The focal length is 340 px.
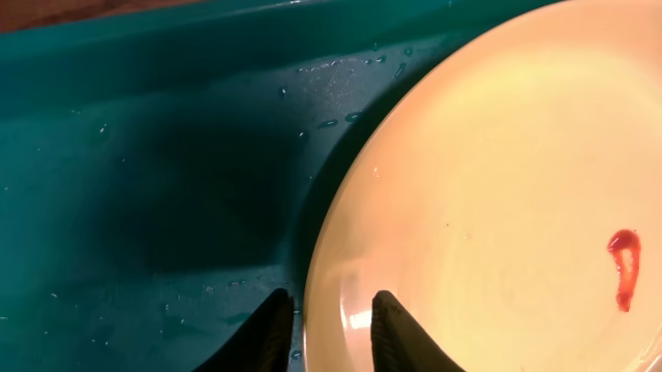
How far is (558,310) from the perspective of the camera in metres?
0.130

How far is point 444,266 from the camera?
115 mm

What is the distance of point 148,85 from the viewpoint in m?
0.093

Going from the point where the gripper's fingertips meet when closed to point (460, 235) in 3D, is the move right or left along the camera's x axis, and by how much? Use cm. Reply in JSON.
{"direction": "right", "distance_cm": 4.4}

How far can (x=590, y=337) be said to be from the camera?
13.7 centimetres

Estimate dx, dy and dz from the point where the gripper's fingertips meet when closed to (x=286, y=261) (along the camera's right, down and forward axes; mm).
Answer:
(-14, -9, 15)

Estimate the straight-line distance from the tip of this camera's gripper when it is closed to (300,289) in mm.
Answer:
20

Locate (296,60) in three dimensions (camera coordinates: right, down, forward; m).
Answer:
(-0.011, -0.037, 0.099)

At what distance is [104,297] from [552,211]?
15.2 cm

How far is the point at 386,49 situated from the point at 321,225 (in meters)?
0.058

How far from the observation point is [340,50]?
0.099 m

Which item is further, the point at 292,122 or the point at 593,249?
the point at 593,249

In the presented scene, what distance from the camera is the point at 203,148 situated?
3.90 inches

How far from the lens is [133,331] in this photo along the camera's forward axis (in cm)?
10.6

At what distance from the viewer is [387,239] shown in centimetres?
10.8

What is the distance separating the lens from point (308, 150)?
4.09 inches

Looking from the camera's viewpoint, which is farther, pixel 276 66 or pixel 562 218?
pixel 562 218

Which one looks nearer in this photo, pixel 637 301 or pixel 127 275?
pixel 127 275

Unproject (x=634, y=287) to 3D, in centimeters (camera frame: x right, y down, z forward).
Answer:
(12.3, 4.1, 13.6)

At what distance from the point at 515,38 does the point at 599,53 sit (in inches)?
1.24

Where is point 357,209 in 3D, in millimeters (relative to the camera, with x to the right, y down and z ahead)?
(8, 7, 104)

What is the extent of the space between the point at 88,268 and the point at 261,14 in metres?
0.090

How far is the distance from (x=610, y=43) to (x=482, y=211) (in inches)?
2.60

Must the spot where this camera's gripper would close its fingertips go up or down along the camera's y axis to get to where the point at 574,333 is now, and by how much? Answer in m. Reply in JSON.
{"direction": "down", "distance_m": 0.026}

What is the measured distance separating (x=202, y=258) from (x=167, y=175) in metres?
0.028
